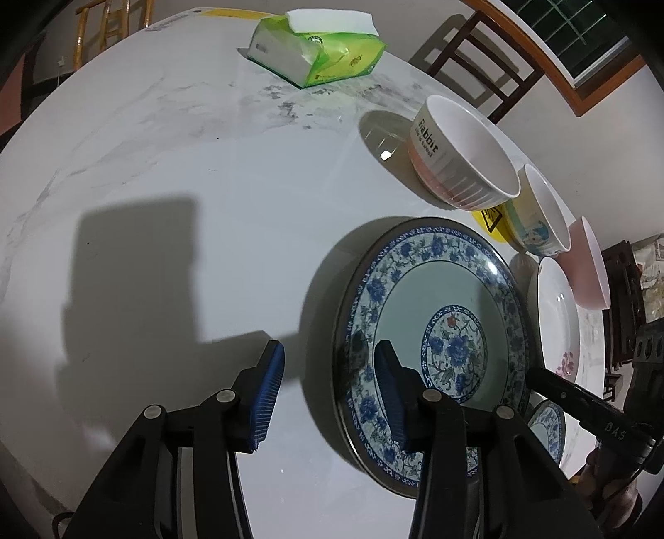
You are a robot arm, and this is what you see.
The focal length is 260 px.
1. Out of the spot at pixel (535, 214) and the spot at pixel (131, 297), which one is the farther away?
the spot at pixel (535, 214)
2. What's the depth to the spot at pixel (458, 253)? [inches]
6.9 inches
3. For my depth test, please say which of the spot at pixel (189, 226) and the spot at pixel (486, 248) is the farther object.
the spot at pixel (486, 248)
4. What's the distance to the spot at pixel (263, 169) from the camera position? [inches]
6.2 inches
